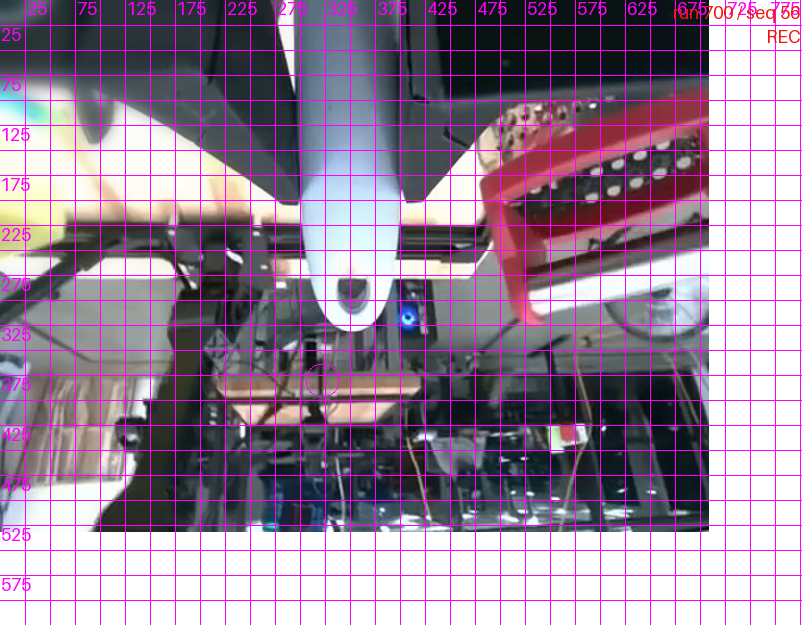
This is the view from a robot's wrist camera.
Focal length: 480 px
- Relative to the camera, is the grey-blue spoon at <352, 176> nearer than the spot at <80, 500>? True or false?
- true
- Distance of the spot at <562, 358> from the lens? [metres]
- 4.87 m
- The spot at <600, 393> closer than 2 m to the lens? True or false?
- false
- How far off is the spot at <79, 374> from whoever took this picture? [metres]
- 4.71 m
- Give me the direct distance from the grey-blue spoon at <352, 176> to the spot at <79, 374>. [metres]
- 5.43 m
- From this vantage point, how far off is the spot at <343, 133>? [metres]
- 0.09 m
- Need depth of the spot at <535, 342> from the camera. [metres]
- 4.50 m
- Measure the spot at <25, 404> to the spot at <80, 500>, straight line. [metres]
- 1.03 m
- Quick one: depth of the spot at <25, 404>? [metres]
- 4.57 m
